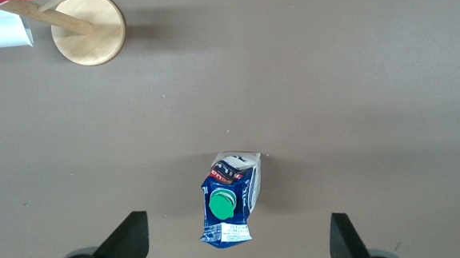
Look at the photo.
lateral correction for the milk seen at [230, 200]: left
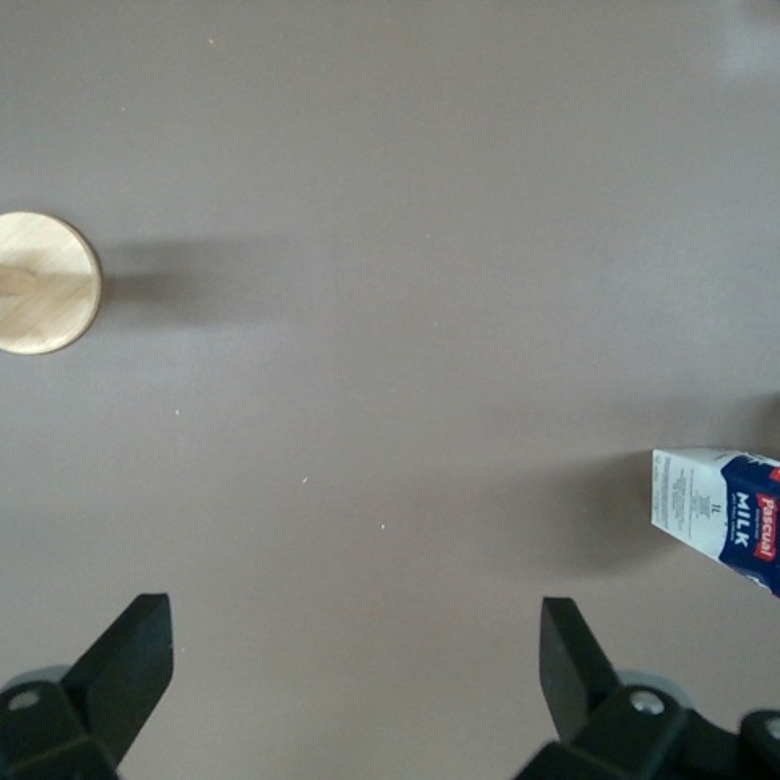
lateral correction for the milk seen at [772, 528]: right
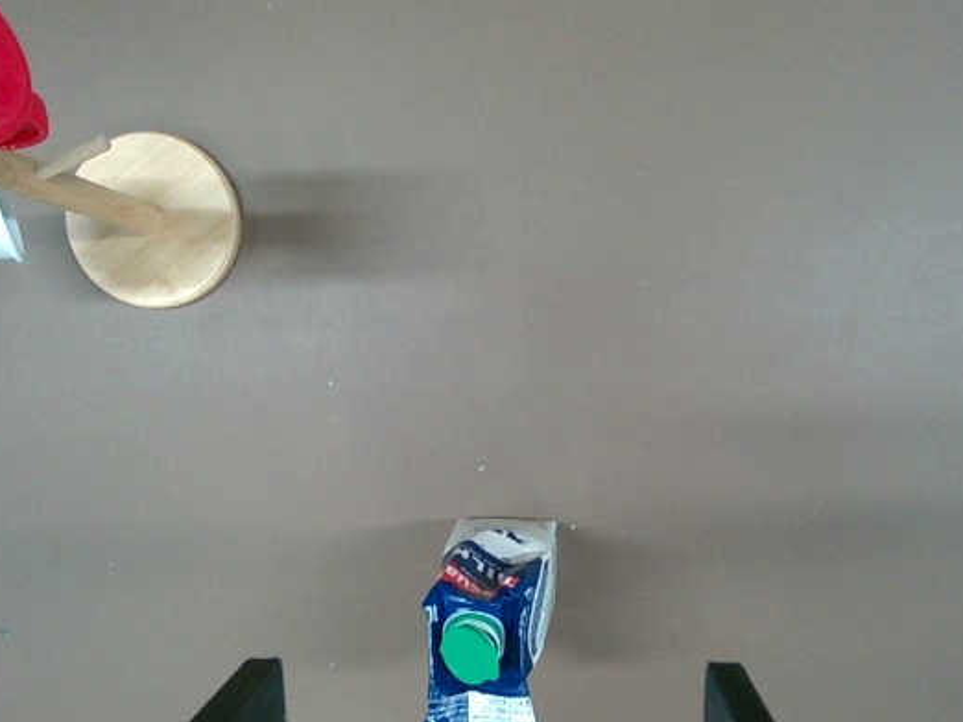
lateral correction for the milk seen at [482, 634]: left
